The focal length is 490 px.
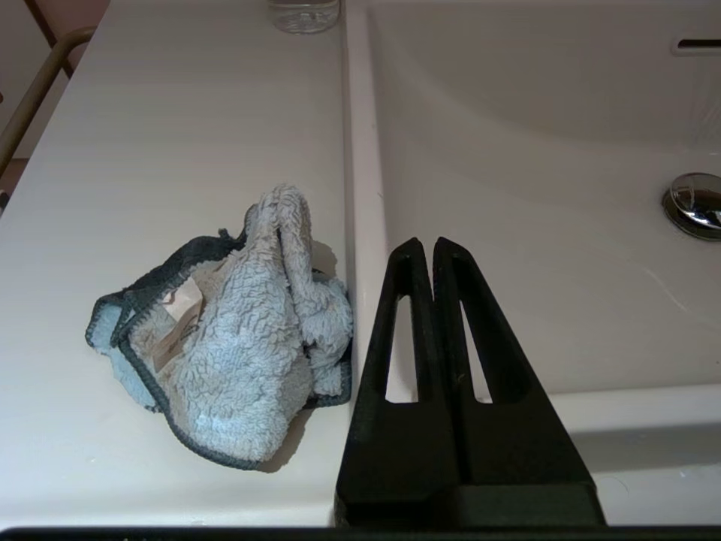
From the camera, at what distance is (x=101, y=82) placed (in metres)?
0.43

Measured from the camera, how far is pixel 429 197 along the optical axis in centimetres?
37.8

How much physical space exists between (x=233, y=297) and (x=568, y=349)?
215 millimetres

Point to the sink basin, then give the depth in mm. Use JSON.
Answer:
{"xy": [564, 150], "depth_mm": 429}

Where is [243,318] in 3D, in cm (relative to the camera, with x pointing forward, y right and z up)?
(19.5, -4.6, -1.9)

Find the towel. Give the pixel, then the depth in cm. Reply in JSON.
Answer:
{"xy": [234, 330], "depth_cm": 19.4}

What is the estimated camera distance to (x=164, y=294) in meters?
0.23

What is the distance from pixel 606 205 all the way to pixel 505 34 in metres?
0.16

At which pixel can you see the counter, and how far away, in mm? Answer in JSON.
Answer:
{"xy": [167, 135], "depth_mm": 390}

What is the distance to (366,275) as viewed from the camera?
8.49 inches

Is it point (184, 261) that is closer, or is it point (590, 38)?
point (184, 261)

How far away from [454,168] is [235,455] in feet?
0.95

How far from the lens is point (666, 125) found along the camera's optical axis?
43.1 centimetres

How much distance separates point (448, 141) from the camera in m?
0.41

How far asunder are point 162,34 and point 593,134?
417 mm

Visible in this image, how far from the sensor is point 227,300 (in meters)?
0.20

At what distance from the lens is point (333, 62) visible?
45.5cm

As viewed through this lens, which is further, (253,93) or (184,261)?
(253,93)

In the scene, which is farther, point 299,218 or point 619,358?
point 619,358

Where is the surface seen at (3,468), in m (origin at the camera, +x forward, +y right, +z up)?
(0.234, -0.166, -0.092)
